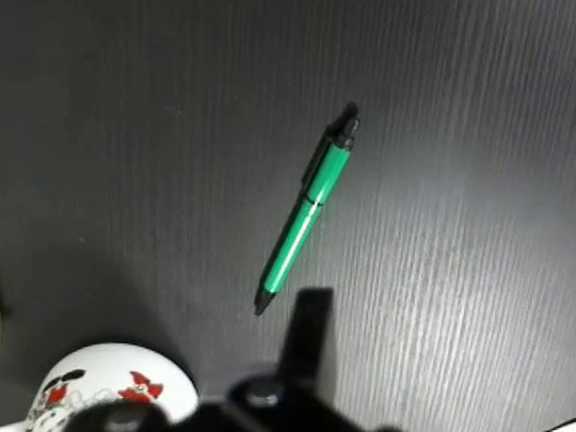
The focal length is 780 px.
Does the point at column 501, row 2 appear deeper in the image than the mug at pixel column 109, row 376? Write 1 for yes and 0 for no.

0

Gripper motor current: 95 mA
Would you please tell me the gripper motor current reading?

The gripper motor current reading is 95 mA.

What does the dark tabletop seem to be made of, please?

It seems to be made of wood or a wood-effect material, as it has a visible grain.

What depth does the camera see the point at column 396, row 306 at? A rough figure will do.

48 centimetres.

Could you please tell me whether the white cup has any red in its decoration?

Yes, the white cup has some red in its decoration.

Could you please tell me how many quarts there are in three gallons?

There are 12 quarts in three gallons.

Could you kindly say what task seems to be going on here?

The gripper seems to be approaching the green pen, perhaps to pick it up.

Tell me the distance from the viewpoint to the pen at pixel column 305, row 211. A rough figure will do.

45 centimetres.

